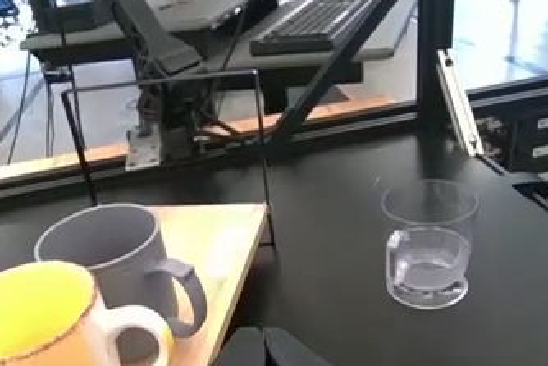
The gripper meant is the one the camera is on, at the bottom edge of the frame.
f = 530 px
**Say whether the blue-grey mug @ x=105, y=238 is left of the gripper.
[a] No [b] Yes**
[b]

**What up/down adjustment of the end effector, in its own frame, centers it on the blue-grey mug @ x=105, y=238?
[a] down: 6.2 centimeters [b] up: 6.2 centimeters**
[a]

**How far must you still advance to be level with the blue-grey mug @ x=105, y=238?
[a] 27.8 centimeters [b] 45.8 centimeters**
[a]

